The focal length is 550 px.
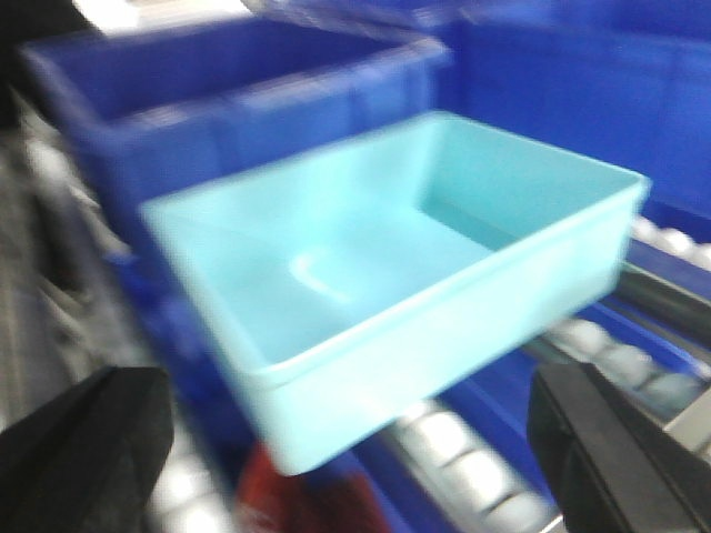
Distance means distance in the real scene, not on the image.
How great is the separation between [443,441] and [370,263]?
6.81 inches

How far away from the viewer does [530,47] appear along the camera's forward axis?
631 mm

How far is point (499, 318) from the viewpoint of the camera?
0.37 m

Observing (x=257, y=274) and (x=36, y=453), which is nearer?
(x=36, y=453)

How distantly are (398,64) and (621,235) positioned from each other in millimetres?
256

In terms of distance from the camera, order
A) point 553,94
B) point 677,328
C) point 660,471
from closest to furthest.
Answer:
point 660,471 → point 677,328 → point 553,94

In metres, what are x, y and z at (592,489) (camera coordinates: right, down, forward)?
(0.037, 0.036, 0.081)

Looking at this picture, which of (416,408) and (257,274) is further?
(257,274)

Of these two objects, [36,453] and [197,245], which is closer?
[36,453]

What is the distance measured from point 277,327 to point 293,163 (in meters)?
0.15

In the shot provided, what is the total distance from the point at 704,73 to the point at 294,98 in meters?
0.34

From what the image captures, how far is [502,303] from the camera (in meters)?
0.36

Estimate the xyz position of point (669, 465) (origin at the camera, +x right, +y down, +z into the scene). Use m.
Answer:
(0.048, 0.033, 0.080)

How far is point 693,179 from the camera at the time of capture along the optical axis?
54.2 cm

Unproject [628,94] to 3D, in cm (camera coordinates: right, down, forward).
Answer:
(28.6, -14.8, 55.4)

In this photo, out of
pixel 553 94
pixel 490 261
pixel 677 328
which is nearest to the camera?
pixel 490 261

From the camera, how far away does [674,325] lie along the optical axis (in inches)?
17.48

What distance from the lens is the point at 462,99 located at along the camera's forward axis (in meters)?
0.77

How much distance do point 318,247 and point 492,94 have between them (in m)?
0.34

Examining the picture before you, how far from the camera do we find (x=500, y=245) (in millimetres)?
498

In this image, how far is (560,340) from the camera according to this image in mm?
473

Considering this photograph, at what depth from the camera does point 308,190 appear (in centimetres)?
51.1

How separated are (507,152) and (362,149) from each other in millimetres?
133
